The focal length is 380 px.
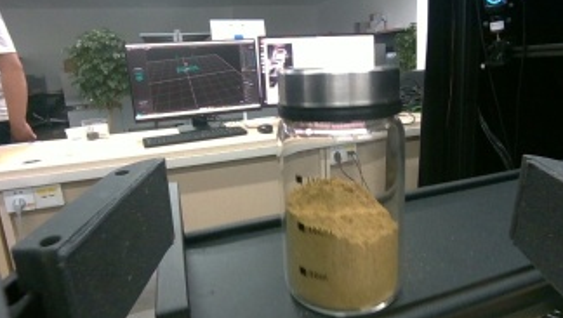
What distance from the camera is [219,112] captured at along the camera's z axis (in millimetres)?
1832

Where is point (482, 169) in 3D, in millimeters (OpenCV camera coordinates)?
(728, 38, 1314)

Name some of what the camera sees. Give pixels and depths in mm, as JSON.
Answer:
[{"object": "silver lid", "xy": [339, 89], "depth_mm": 146}]

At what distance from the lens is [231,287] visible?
195 millimetres

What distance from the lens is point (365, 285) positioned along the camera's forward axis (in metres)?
0.16

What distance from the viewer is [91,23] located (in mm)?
5363

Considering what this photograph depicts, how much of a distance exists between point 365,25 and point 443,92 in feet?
14.57

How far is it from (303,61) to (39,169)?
1.23 metres

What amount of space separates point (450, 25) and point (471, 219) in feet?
3.90

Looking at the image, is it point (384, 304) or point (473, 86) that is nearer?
point (384, 304)

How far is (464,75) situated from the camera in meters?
1.21

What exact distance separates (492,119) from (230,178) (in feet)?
3.19

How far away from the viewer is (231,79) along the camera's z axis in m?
1.90

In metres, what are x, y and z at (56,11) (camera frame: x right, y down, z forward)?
(-3.039, -2.008, 5.218)

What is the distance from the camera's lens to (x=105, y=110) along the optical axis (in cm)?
352.8

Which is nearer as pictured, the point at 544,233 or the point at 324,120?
the point at 544,233

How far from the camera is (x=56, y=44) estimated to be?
5.29 m

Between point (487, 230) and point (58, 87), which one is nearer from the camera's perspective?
point (487, 230)
